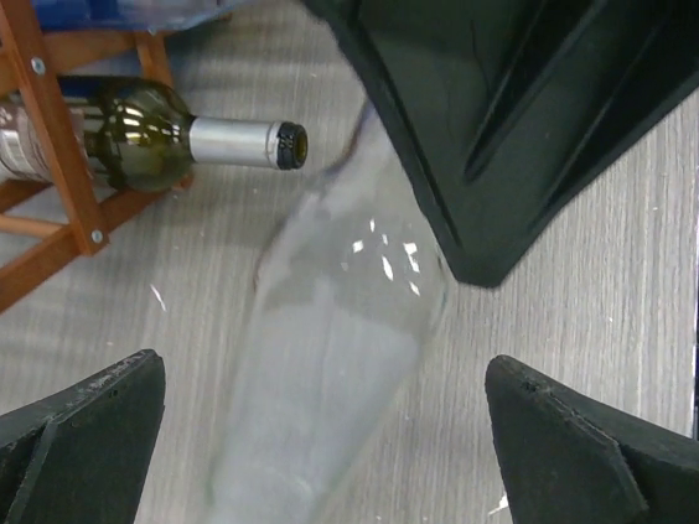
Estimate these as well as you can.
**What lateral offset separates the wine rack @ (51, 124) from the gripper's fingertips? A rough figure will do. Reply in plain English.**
157 mm left, roughly.

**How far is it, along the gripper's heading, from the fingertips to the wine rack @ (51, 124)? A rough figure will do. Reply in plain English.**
Something like 189 mm.

